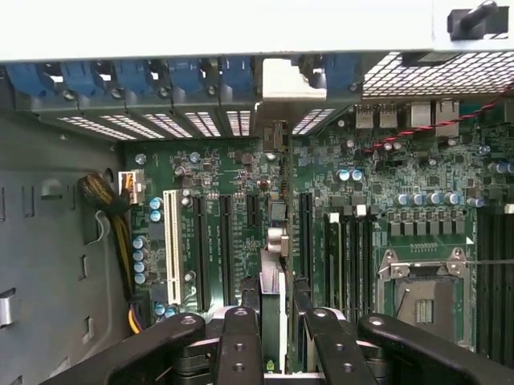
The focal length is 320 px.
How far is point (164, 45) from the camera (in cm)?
9.4
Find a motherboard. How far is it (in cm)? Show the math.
Pixel: (382, 238)
Opposite edges: (132, 232), (488, 228)
Size in pixels = sqrt((488 - 132)**2 + (232 - 228)**2) = 356 px
Real size ~ 28.1 cm
Distance = focal length * real size / size in pixels = 320 * 28.1 / 356 = 25.3 cm
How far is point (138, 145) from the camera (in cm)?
24.2
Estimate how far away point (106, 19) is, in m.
0.092
